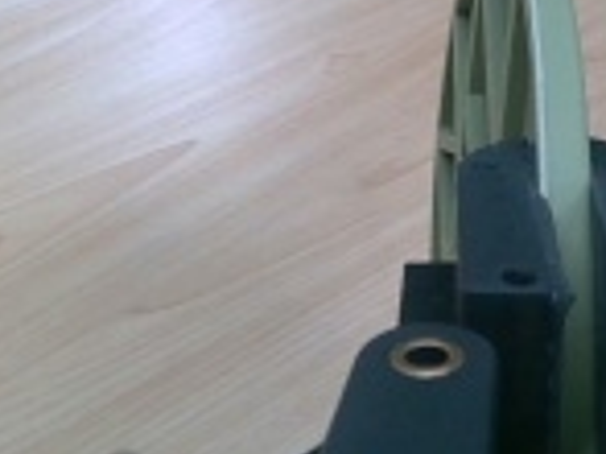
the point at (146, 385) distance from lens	268 millimetres
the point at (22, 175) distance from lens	318 millimetres
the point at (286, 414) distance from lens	262 millimetres
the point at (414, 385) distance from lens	68 millimetres
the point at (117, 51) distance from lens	363 millimetres
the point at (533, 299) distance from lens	76 millimetres
